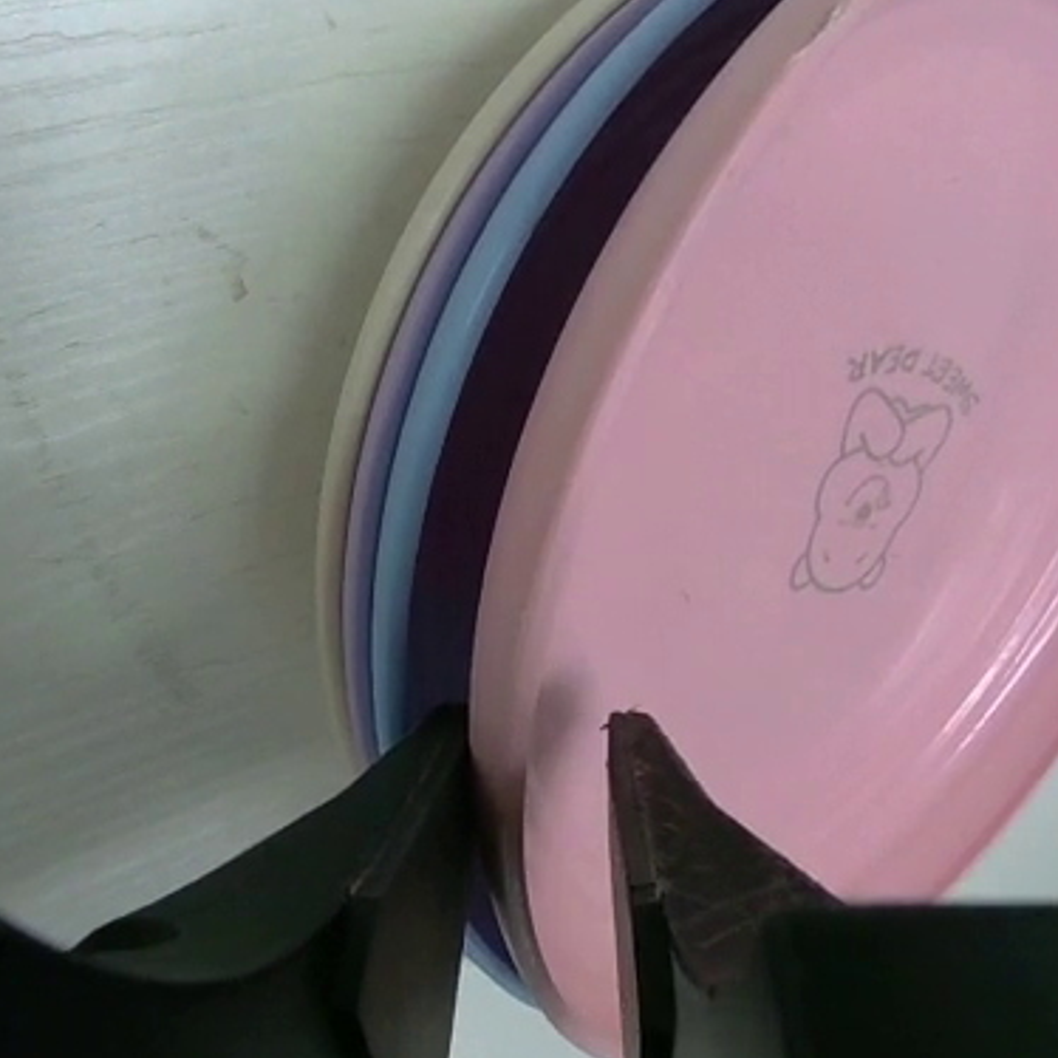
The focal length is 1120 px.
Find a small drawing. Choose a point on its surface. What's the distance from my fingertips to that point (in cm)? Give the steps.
Where the fingertips would meet: at (538, 735), depth ≈ 14.9 cm
Small drawing: at (892, 442), depth ≈ 20.9 cm
Ahead = object depth - fingertip depth = 20.9 - 14.9 = 6.0 cm
Right of the fingertips ≈ 6.4 cm
Down from the fingertips ≈ -4.8 cm
Distance = √(ahead² + right² + down²) = √(6.0² + 6.4² + (-4.8)²) = 10.0 cm
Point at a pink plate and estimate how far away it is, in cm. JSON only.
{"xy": [912, 360], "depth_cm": 20.2}
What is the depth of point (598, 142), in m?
0.139
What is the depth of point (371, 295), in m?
0.162
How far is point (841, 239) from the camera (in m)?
0.179
